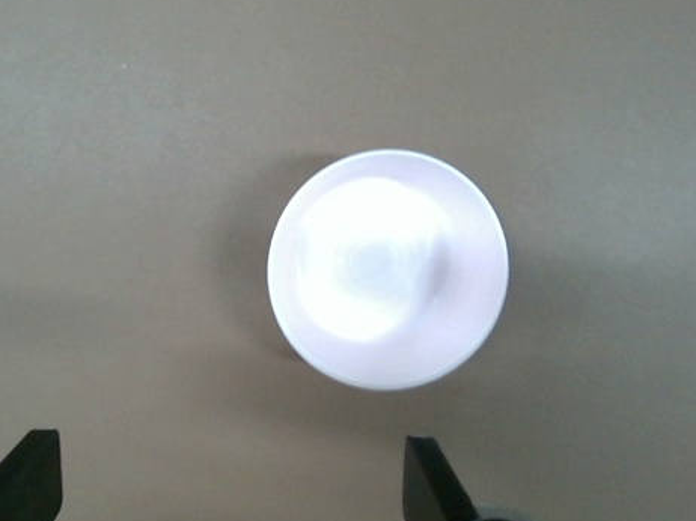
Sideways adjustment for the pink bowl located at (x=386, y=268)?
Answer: 3 in right
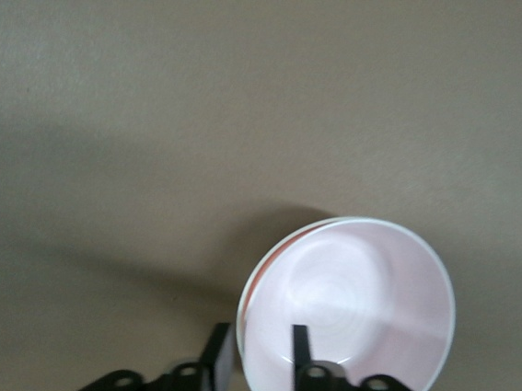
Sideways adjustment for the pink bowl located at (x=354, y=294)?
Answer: 2 in right
